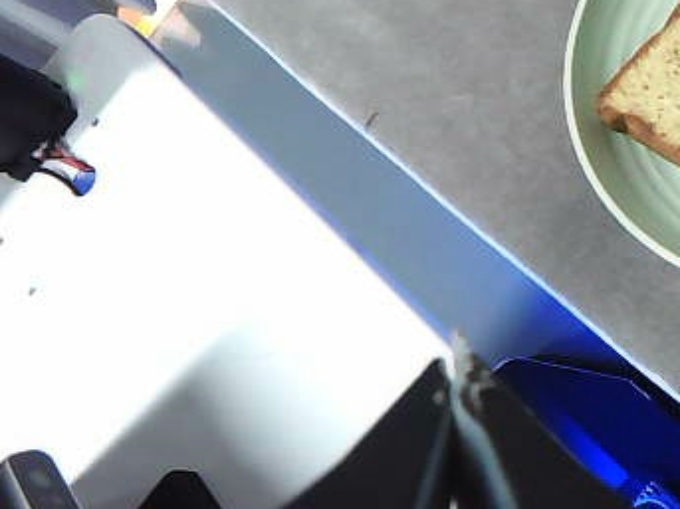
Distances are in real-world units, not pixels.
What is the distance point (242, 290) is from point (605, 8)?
0.729 ft

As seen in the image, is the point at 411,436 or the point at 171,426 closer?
the point at 411,436

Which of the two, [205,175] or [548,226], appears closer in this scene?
[548,226]

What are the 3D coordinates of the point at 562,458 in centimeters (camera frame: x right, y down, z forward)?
(2.4, 2.2, 9.7)

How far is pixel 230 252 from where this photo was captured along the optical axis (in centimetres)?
47.1

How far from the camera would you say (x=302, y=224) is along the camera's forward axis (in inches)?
17.70

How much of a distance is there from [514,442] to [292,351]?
13.15 inches

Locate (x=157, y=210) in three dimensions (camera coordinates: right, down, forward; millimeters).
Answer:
(-99, -24, 509)

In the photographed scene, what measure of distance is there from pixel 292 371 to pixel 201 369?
5.6 cm

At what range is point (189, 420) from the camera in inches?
17.94

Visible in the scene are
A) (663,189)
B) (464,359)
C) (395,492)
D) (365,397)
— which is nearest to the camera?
(395,492)

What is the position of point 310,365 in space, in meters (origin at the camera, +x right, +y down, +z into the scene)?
(-0.013, 0.051, 0.423)

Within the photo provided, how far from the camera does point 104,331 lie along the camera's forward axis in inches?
19.98

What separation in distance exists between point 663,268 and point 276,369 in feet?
0.618

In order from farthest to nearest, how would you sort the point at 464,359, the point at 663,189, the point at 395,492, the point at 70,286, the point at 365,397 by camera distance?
1. the point at 70,286
2. the point at 365,397
3. the point at 663,189
4. the point at 464,359
5. the point at 395,492

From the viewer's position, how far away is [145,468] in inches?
18.33

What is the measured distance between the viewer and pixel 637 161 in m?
0.343

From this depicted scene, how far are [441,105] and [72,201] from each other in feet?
0.813

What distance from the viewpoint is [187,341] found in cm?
47.0

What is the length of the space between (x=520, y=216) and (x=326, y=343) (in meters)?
0.110

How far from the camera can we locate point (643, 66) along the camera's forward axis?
34.0 centimetres

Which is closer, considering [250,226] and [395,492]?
[395,492]

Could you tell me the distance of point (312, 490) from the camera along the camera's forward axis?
9.2 cm
